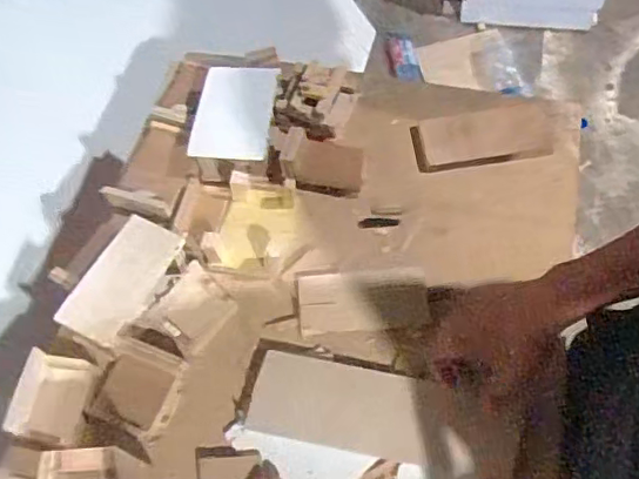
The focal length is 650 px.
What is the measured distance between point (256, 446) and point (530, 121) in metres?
0.491

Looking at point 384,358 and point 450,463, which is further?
point 384,358

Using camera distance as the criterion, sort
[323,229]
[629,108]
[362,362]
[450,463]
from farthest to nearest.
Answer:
1. [629,108]
2. [323,229]
3. [362,362]
4. [450,463]

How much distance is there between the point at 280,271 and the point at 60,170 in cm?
125.5

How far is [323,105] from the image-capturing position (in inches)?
30.26

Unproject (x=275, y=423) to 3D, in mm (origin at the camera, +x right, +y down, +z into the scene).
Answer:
(-42, 176, 629)

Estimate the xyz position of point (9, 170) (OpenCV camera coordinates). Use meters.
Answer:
(-0.787, -0.175, 1.704)

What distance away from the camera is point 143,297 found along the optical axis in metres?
0.694

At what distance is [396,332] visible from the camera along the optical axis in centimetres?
67.5

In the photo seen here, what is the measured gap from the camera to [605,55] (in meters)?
1.762

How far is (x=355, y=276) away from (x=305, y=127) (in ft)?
0.712

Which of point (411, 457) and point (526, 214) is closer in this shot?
point (411, 457)

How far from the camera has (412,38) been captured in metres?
1.763

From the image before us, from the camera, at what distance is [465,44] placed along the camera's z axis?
179.7 centimetres

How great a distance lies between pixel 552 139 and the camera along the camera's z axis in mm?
776

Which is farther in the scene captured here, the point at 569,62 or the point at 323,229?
the point at 569,62

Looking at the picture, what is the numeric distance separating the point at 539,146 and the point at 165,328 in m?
0.477

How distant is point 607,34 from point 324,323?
1.526m

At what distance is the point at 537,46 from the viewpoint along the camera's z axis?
175.1 cm

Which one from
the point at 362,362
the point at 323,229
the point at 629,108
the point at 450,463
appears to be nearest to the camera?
the point at 450,463

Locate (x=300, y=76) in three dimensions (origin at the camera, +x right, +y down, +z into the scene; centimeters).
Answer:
(-2.3, -19.5, 78.7)

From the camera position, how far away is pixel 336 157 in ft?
2.531

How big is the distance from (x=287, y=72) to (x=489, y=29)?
118.9 centimetres
